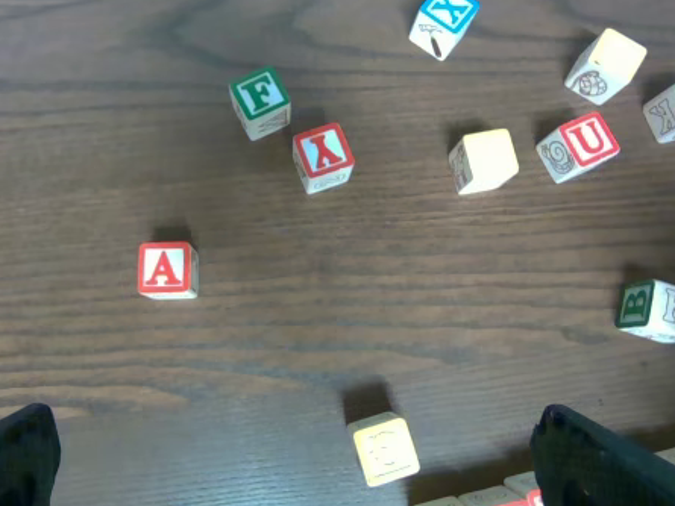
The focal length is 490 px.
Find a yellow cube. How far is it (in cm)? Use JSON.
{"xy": [381, 432], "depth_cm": 27.2}
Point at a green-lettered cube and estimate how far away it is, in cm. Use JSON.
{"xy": [260, 94], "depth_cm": 31.0}
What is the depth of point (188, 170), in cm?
33.3
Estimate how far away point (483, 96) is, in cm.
34.6
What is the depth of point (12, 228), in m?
0.324
